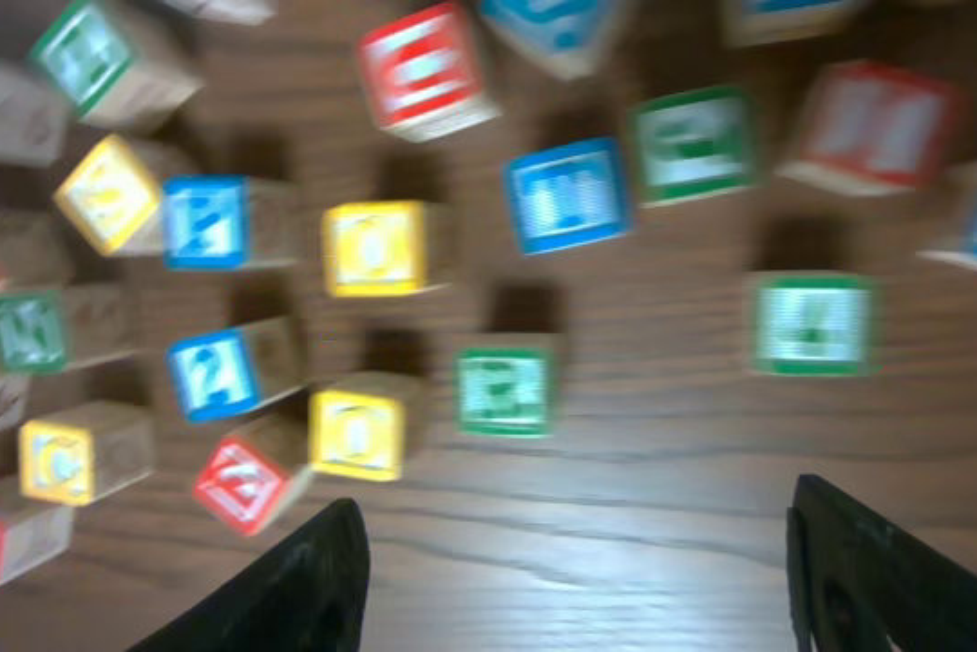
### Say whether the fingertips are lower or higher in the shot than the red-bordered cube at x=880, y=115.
Lower.

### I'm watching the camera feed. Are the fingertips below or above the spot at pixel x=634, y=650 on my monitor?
Above.

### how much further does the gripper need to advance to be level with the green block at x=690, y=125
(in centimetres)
10.9

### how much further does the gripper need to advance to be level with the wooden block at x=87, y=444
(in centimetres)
10.8

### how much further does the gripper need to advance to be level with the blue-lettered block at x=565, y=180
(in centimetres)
11.0

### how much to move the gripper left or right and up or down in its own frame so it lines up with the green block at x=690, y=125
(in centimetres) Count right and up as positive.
(3.7, 5.2)

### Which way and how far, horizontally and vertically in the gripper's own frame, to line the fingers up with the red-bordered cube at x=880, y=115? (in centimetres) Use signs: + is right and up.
(8.9, 5.6)

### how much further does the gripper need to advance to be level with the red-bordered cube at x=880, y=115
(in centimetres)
10.3

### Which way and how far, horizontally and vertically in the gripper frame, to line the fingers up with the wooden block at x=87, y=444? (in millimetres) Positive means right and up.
(-181, -62)

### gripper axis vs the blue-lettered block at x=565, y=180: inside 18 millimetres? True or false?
False.

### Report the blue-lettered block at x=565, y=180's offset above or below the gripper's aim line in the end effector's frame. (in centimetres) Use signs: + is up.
3.6

